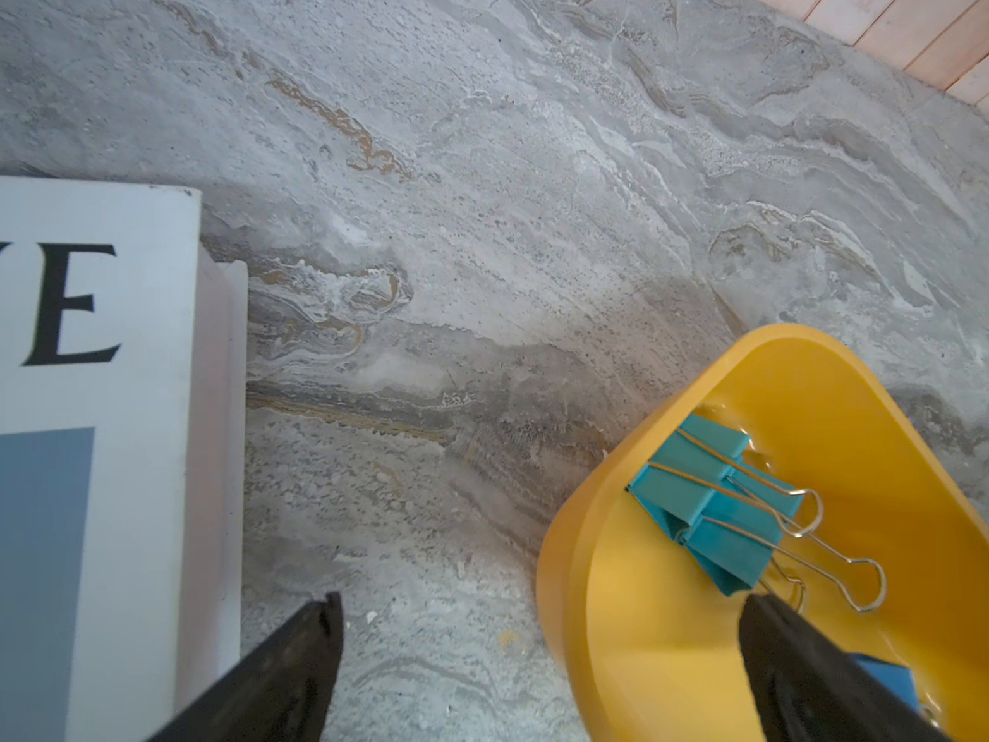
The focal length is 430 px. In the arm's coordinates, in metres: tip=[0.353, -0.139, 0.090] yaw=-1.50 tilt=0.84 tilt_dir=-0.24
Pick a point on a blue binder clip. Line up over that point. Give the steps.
Blue binder clip: pixel (718, 503)
Spot straight below the gripper: (480, 569)
Gap right in the image ≈ 0.096 m
Gap up in the image ≈ 0.022 m
Image right, in the arm's axes = (cos(yaw), sin(yaw)) = (cos(-1.50), sin(-1.50)) = (0.071, -0.997)
Image up, in the arm's axes = (-sin(yaw), cos(yaw)) = (0.997, 0.071)
Move = gap right * image right + gap up * image up = 0.096 * (0.071, -0.997) + 0.022 * (0.997, 0.071) = (0.029, -0.094) m
Goal = tip + move = (0.353, -0.139) + (0.029, -0.094) = (0.382, -0.233) m
Distance to move = sqrt(0.029^2 + (-0.094)^2) = 0.098 m
Already lined up (within 0.02 m)? 0.098 >= 0.02, so no
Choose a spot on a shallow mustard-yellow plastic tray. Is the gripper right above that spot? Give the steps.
Shallow mustard-yellow plastic tray: pixel (637, 622)
Spot straight below the gripper: (480, 569)
Gap right in the image ≈ 0.066 m
Gap up in the image ≈ -0.021 m
Image right, in the arm's axes = (cos(yaw), sin(yaw)) = (cos(-1.50), sin(-1.50)) = (0.071, -0.997)
Image up, in the arm's axes = (-sin(yaw), cos(yaw)) = (0.997, 0.071)
Move = gap right * image right + gap up * image up = 0.066 * (0.071, -0.997) + (-0.021) * (0.997, 0.071) = (-0.016, -0.067) m
Goal = tip + move = (0.353, -0.139) + (-0.016, -0.067) = (0.337, -0.206) m
Distance to move = sqrt((-0.016)^2 + (-0.067)^2) = 0.069 m
Lined up (within 0.02 m)? 0.069 >= 0.02, so no
